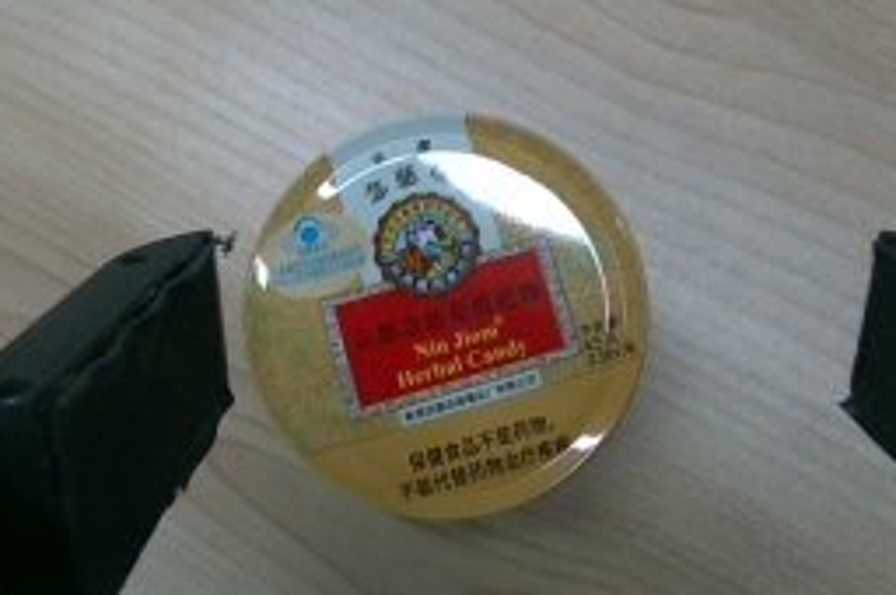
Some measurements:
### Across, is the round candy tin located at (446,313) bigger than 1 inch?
yes

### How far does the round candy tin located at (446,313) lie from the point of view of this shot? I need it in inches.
5.1 inches

